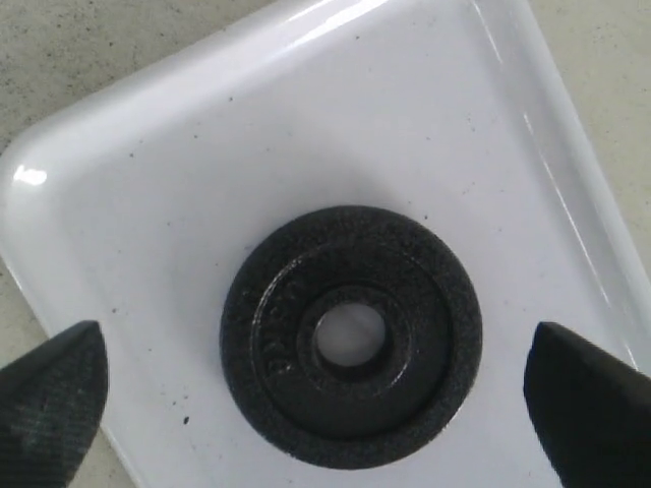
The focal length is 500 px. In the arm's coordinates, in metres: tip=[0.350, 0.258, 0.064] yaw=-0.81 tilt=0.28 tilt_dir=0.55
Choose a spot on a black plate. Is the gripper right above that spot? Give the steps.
Black plate: at (352, 334)
Where the gripper would land: (310, 301)
Offset right in the picture ≈ 0.017 m
Offset up in the picture ≈ -0.014 m
Picture right, in the arm's axes = (cos(yaw), sin(yaw)) = (cos(-0.81), sin(-0.81)) = (0.689, -0.724)
Picture up, in the arm's axes = (-sin(yaw), cos(yaw)) = (0.724, 0.689)
Move = offset right × picture right + offset up × picture up = 0.017 × (0.689, -0.724) + (-0.014) × (0.724, 0.689) = (0.002, -0.022) m
Target = tip + move = (0.350, 0.258) + (0.002, -0.022) = (0.352, 0.236) m
Distance to move = √(0.002² + (-0.022)²) = 0.022 m
Lined up (within 0.02 m)? 0.022 ≥ 0.02, so no
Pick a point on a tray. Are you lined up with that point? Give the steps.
Tray: at (304, 122)
Where the gripper would land: (310, 301)
Offset right in the picture ≈ -0.002 m
Offset up in the picture ≈ 0.063 m
Picture right, in the arm's axes = (cos(yaw), sin(yaw)) = (cos(-0.81), sin(-0.81)) = (0.689, -0.724)
Picture up, in the arm's axes = (-sin(yaw), cos(yaw)) = (0.724, 0.689)
Move = offset right × picture right + offset up × picture up = -0.002 × (0.689, -0.724) + 0.063 × (0.724, 0.689) = (0.044, 0.045) m
Target = tip + move = (0.350, 0.258) + (0.044, 0.045) = (0.394, 0.303) m
Distance to move = √(0.044² + 0.045²) = 0.063 m
Lined up (within 0.02 m)? 0.063 ≥ 0.02, so no
